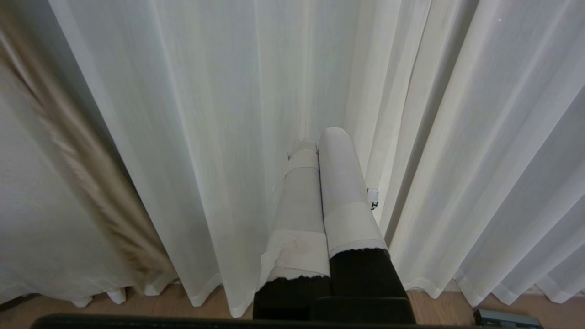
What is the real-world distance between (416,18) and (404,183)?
0.417m

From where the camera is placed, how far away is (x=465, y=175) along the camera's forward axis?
75.7cm

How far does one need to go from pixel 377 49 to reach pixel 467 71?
21.8cm

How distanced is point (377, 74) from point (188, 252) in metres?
0.821

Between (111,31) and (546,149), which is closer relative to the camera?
(111,31)

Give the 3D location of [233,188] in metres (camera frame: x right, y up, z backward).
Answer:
(-0.153, -0.058, -0.744)

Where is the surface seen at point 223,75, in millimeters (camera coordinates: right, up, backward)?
(-133, 170, -557)

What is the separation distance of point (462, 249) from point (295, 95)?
76.6 cm

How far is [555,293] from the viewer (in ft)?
3.775

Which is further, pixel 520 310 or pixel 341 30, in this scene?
pixel 520 310

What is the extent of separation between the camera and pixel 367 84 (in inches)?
19.88

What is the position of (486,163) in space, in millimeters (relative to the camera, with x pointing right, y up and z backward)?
(485, 6, -740)

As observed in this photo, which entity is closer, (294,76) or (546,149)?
(294,76)

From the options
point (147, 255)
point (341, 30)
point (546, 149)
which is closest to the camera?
point (341, 30)

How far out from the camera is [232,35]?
0.507 metres

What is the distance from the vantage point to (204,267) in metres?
1.069

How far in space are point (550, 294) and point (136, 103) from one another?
159.5 cm

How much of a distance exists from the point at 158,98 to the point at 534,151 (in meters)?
0.858

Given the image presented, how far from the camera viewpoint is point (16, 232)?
0.847m

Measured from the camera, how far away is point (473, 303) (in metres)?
1.146

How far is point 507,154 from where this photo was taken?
0.717 m

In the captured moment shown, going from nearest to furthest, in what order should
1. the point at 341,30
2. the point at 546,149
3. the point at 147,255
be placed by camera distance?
the point at 341,30
the point at 546,149
the point at 147,255

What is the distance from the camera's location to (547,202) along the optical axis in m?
0.791
